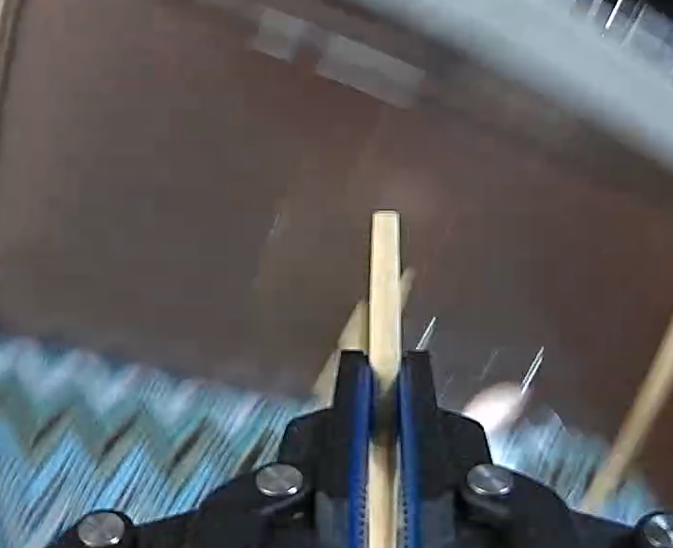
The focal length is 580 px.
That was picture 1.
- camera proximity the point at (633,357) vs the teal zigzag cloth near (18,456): teal zigzag cloth near (18,456)
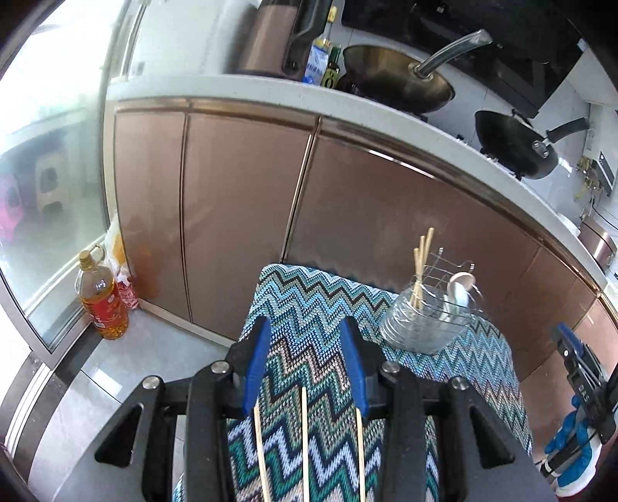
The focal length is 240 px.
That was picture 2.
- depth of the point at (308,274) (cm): 46.7
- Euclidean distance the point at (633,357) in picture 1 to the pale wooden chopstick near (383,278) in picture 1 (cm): 43.0
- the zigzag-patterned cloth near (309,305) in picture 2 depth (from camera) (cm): 40.1
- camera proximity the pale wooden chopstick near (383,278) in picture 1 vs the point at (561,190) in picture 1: pale wooden chopstick near (383,278) in picture 1
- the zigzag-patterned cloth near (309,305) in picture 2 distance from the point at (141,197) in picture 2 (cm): 48.8
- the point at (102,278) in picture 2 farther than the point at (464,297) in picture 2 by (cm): 23.9
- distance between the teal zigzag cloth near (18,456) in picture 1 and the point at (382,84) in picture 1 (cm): 30.1
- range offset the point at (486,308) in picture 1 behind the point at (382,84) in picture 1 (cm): 11.7
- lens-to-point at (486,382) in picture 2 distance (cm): 31.9
